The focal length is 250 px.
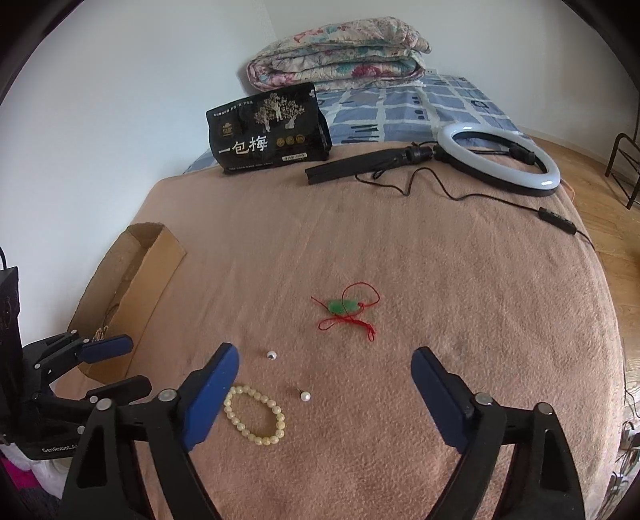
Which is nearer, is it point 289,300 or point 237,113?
point 289,300

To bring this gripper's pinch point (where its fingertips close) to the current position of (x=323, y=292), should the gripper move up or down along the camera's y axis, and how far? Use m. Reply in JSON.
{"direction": "up", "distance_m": 0.022}

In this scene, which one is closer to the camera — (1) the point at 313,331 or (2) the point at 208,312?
(1) the point at 313,331

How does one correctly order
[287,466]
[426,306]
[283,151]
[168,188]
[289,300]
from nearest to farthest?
[287,466]
[426,306]
[289,300]
[283,151]
[168,188]

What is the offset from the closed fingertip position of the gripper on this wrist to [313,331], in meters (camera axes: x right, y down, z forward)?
(-0.009, 0.014, 0.102)

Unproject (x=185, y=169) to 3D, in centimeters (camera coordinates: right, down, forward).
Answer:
(-45.4, -36.1, 67.6)

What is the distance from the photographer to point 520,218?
0.245 m

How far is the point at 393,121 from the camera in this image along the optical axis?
1.672 feet

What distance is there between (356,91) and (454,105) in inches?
14.91

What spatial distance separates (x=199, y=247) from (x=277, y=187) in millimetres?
164

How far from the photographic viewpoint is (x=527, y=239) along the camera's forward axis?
0.738ft

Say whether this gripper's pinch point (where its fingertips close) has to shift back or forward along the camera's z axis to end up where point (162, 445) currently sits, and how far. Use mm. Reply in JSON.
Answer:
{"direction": "back", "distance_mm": 84}

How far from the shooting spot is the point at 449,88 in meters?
0.685

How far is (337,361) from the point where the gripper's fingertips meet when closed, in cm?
8.9

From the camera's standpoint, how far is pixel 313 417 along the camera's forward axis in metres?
0.184

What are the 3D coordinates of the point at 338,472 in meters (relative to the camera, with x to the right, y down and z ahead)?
(0.013, 0.156, 0.152)

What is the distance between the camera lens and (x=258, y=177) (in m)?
0.437

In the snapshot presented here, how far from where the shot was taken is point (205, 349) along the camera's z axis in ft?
0.808

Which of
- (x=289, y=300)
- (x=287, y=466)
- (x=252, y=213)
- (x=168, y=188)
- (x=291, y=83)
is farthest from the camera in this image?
(x=291, y=83)

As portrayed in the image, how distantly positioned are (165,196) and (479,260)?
2.223 ft

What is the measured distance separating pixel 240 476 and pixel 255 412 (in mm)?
69

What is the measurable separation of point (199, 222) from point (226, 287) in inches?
7.41

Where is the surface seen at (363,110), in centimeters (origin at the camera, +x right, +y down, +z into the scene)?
(12.2, -49.6, 59.9)

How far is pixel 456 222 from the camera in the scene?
0.266 meters

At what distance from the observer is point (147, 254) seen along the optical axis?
0.921ft

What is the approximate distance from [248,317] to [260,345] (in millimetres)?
38

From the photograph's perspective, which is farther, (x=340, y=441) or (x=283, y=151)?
(x=283, y=151)
